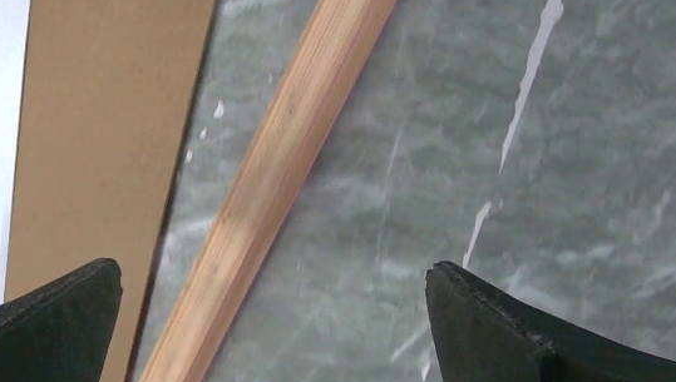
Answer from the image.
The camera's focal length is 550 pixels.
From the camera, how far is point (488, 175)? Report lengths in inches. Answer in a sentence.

In this image, the depth of point (488, 175) is roughly 7.5 inches.

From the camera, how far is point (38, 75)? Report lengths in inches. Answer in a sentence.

In this image, the depth of point (38, 75) is roughly 7.8 inches.

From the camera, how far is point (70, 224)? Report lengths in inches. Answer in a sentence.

In this image, the depth of point (70, 224) is roughly 8.2 inches.

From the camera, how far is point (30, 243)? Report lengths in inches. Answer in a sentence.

In this image, the depth of point (30, 243) is roughly 8.3 inches.

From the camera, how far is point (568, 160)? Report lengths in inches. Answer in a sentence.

In this image, the depth of point (568, 160) is roughly 7.4 inches.

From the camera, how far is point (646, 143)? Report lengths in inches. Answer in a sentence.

In this image, the depth of point (646, 143) is roughly 7.3 inches.

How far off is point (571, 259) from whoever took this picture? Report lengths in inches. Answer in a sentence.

From where the picture was taken, point (571, 259) is about 7.6 inches away.

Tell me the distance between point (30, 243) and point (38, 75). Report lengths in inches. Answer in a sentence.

From point (30, 243) to point (38, 75) it is 2.7 inches.

